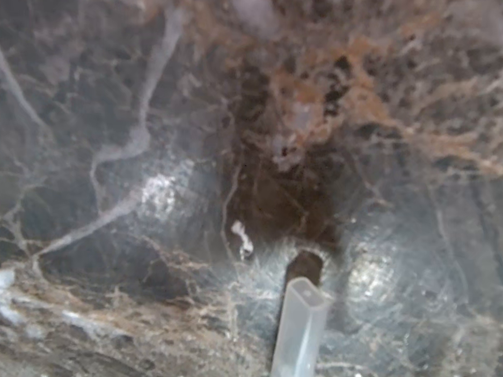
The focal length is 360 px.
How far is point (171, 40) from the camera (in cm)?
7.4
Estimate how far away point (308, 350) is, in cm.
9.8
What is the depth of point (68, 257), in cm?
9.9
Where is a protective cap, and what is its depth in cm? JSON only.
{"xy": [306, 304], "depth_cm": 9.2}
